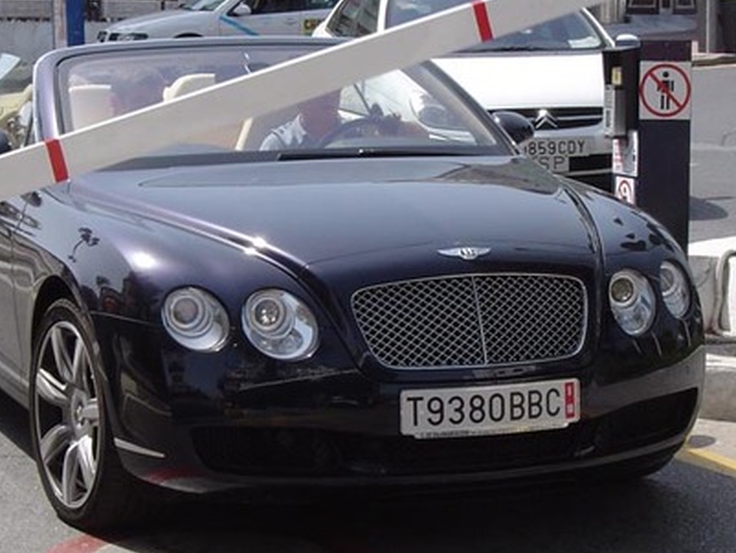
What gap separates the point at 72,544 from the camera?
17.2 ft

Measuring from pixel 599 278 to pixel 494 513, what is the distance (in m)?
0.86

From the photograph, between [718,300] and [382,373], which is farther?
[718,300]

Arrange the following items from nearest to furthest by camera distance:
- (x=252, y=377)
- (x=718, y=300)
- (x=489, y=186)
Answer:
(x=252, y=377), (x=489, y=186), (x=718, y=300)

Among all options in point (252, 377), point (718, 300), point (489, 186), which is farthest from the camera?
point (718, 300)

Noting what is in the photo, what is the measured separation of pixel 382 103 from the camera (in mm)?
6453

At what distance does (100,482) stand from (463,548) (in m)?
1.04

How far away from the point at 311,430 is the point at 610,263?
1023 millimetres

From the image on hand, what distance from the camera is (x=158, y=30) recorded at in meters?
23.1

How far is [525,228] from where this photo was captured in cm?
523

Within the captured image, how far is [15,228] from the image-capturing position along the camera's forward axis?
19.2ft

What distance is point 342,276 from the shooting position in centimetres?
489

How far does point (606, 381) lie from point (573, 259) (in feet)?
1.18

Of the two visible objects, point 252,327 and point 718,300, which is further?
point 718,300

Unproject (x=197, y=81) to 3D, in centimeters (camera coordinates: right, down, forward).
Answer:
(-60, -69, 648)

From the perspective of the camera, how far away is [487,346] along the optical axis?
195 inches

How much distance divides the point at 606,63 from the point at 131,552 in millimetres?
3740

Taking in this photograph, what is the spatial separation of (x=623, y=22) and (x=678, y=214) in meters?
32.1

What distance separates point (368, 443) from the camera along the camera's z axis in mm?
4817

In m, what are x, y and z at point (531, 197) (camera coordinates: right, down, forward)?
(0.49, -0.24, 5.54)

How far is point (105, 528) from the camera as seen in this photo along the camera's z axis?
207 inches

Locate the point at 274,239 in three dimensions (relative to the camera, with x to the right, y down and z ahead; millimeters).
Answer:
(-256, -100, 5022)
